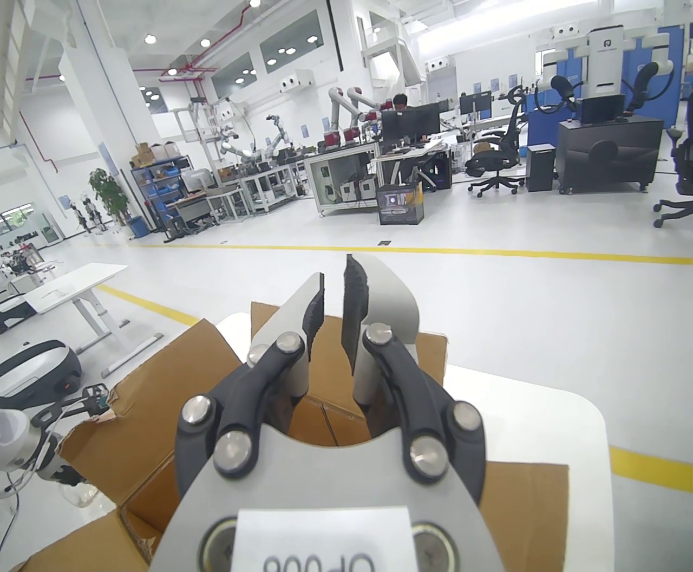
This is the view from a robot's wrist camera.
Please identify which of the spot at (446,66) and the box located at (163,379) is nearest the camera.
box located at (163,379)
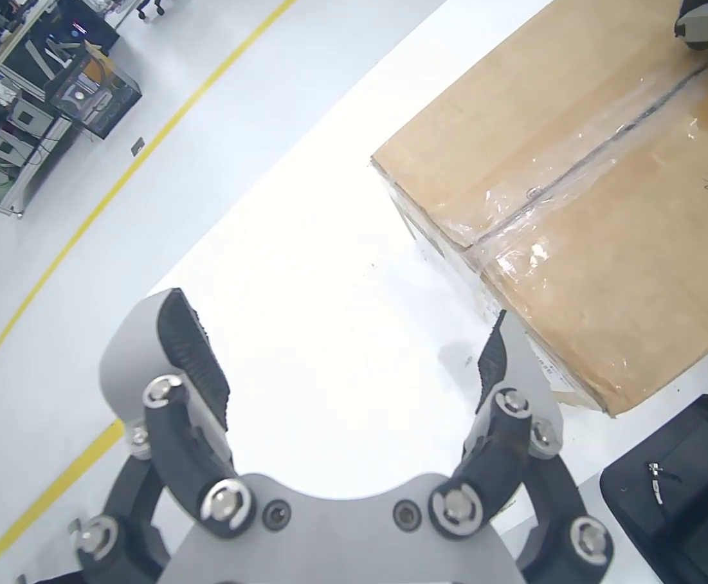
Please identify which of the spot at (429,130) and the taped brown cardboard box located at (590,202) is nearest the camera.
taped brown cardboard box located at (590,202)
